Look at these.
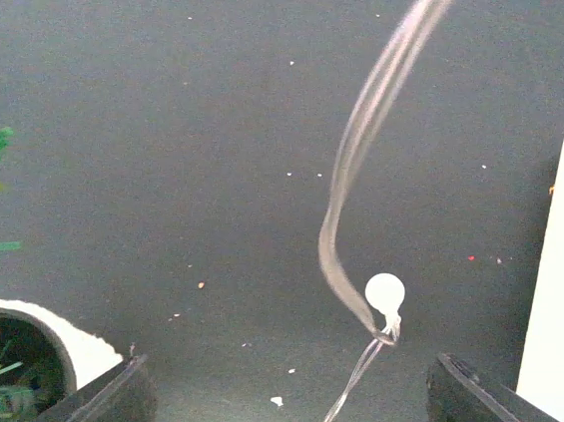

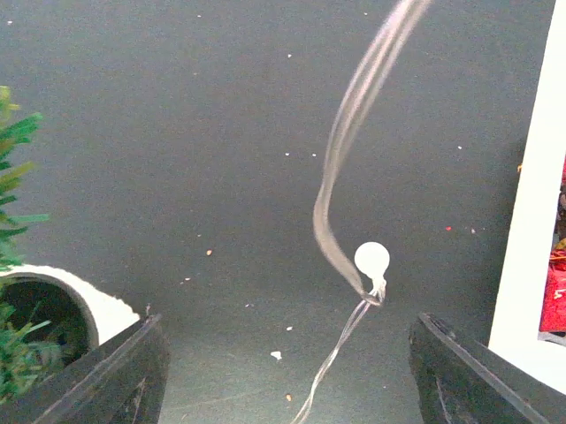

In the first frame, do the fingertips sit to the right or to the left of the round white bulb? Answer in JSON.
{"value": "left"}
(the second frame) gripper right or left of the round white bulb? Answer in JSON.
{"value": "left"}
